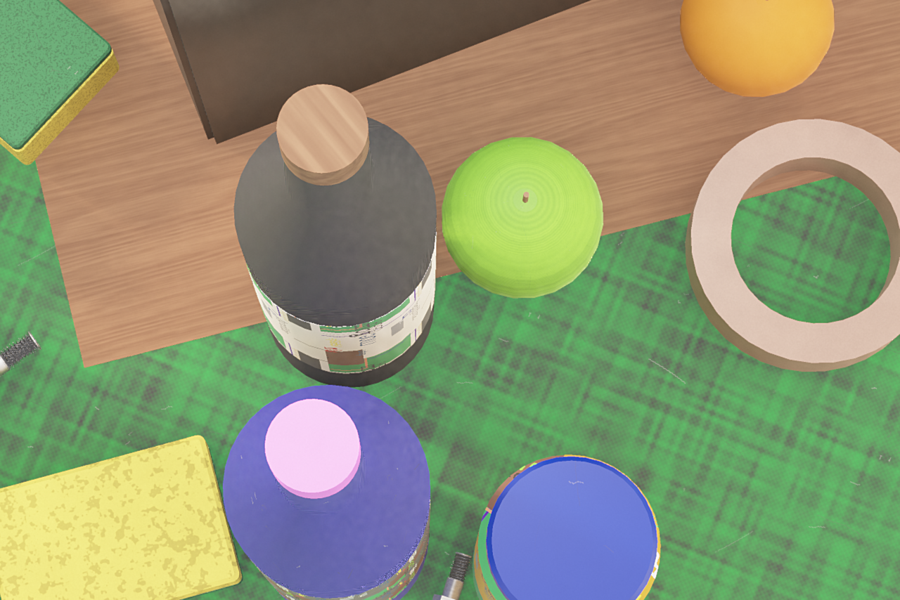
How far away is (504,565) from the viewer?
911 mm

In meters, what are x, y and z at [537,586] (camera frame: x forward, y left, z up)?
(0.909, -0.034, -0.111)

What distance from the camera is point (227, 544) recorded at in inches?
40.12

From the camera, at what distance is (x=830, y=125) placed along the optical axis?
105.9 centimetres

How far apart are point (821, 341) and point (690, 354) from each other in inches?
2.38

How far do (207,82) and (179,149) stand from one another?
96 millimetres

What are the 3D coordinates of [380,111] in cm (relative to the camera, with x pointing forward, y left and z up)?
(108.3, 3.2, 8.7)

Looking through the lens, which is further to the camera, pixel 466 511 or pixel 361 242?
pixel 466 511

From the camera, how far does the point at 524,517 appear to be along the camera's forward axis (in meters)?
0.914

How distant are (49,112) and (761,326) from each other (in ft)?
1.081

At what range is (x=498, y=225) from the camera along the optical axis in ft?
3.306

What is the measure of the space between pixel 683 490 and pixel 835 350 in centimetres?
9.2

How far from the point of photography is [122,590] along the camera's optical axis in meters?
1.015

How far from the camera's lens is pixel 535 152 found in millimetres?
1018

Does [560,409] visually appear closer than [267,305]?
No

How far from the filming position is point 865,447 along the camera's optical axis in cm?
105.5

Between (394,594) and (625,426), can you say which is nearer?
(394,594)
